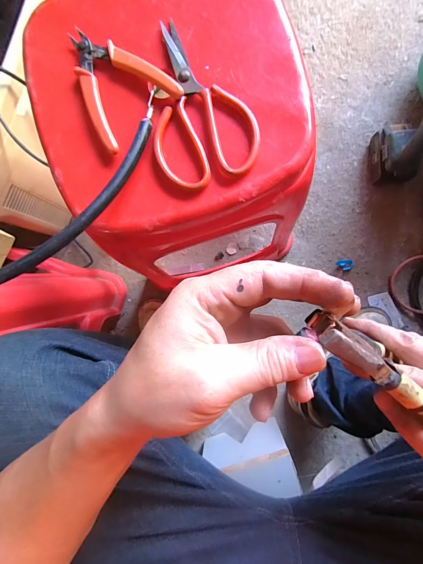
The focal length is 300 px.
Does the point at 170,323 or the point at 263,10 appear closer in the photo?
the point at 170,323

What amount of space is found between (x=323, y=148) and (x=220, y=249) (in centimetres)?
33.4

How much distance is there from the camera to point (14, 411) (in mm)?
239

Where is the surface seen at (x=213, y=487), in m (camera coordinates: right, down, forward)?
(0.002, 0.231, 0.332)

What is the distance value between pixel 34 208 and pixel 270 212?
0.448 metres

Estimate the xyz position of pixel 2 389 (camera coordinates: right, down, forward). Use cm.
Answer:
(-16.8, 8.6, 23.8)

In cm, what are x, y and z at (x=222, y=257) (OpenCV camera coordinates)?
(2.6, -5.7, 69.7)

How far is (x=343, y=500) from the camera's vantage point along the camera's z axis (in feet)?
1.089

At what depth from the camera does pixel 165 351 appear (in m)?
0.148

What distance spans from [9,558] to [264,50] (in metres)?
0.444

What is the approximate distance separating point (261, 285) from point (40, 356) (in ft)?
0.729

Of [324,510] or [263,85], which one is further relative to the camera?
[324,510]

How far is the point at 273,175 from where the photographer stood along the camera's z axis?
27.2 cm

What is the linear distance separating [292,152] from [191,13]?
6.55 inches

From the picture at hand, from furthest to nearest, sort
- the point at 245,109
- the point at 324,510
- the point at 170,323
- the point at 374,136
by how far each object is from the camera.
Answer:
the point at 374,136, the point at 324,510, the point at 245,109, the point at 170,323

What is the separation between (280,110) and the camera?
0.895 feet

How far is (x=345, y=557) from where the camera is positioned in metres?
0.306

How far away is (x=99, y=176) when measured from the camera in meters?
0.285

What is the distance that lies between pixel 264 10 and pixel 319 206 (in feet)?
1.521

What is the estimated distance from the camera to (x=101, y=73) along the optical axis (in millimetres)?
284

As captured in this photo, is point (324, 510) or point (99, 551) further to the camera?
point (324, 510)

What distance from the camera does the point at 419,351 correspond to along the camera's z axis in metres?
0.225

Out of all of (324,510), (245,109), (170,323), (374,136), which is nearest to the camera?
(170,323)
